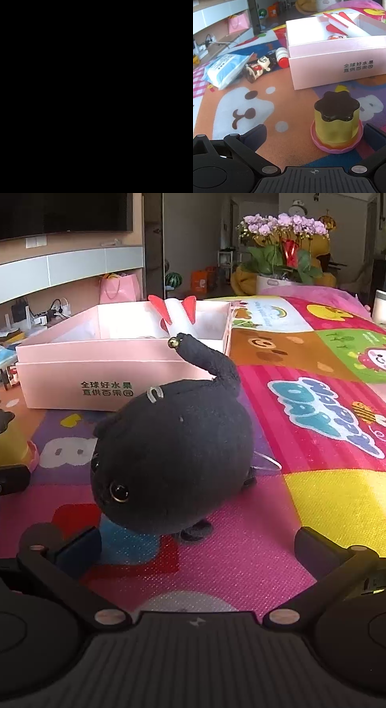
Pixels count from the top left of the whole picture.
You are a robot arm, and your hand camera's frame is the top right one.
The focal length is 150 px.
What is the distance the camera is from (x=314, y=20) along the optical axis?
0.326m

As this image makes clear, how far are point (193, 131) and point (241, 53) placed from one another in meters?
0.262

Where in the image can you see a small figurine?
(259, 66)

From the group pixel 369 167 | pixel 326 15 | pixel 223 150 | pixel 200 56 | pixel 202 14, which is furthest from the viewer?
pixel 200 56

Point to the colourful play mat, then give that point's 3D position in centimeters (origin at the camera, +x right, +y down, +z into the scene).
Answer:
[212,101], at (-13.8, 1.0, 24.7)

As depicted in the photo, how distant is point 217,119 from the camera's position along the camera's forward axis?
0.207 m

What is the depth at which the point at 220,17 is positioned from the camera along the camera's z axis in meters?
1.448

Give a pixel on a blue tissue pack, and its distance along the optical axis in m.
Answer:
[225,68], 0.249 m

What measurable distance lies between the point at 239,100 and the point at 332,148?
16.4cm

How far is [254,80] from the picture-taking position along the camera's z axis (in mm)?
262

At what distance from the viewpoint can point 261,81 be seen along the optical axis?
0.264 metres

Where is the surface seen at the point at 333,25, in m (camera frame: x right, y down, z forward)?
(0.097, -0.163, 0.310)

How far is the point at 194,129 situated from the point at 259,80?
0.468ft

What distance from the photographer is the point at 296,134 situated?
162mm

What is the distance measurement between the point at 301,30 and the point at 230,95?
22.1cm

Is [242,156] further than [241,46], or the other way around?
[241,46]

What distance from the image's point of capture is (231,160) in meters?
0.068

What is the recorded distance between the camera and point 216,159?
0.220 feet

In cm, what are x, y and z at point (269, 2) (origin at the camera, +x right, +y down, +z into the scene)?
(-67.3, -270.9, 379.4)

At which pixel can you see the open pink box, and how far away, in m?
[348, 56], 0.189 m

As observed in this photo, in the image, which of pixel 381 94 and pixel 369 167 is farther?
pixel 381 94
